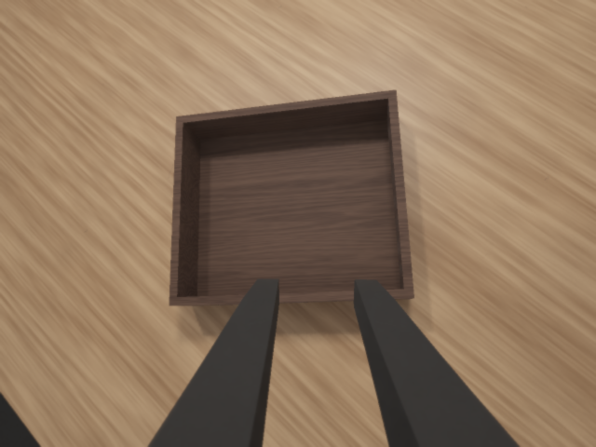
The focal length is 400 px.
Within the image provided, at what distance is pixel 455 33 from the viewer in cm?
28.4

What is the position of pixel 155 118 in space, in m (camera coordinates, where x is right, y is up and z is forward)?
(-0.113, 0.083, 0.317)

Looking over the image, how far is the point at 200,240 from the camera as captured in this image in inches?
11.25

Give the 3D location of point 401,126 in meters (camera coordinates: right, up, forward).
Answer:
(0.072, 0.067, 0.278)

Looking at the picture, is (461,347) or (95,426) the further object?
(95,426)

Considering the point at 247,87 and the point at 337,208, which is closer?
the point at 337,208

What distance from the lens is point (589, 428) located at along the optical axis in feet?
0.732

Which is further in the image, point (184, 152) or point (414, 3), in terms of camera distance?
point (414, 3)

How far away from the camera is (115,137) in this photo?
1.051 feet

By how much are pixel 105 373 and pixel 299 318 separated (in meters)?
0.144

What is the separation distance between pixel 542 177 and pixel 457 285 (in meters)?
0.087

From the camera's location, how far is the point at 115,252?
300 mm

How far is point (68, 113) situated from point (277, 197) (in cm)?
19.9

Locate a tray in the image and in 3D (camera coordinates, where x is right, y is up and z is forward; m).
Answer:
(290, 201), at (-0.005, 0.015, 0.279)

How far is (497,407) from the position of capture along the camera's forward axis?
0.766ft

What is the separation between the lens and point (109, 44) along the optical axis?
0.340m

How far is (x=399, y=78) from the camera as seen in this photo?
285mm

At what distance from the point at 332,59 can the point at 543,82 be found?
0.143m
